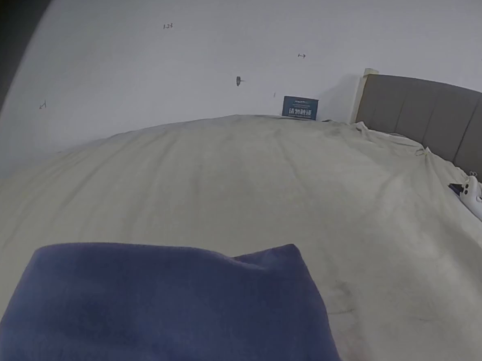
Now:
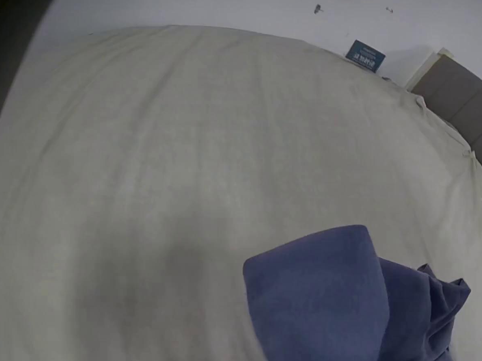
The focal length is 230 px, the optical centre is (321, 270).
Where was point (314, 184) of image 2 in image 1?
[170, 224]
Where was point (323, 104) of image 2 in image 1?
[221, 156]
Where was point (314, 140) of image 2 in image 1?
[190, 188]
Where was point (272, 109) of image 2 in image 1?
[160, 176]
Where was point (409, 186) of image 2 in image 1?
[313, 194]
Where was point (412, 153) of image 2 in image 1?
[330, 166]
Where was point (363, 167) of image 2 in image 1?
[243, 193]
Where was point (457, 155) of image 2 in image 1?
[405, 156]
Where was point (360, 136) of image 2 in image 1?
[255, 169]
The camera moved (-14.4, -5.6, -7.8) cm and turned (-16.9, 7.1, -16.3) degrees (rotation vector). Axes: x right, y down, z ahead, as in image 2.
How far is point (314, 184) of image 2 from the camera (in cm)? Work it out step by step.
Match in image 1: (170, 224)
Lens distortion: too large to triangulate
Depth by eye ≈ 23.4 cm
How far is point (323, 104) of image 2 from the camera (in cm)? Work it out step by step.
Match in image 1: (221, 156)
Lens distortion: too large to triangulate
Depth by eye ≈ 33.4 cm
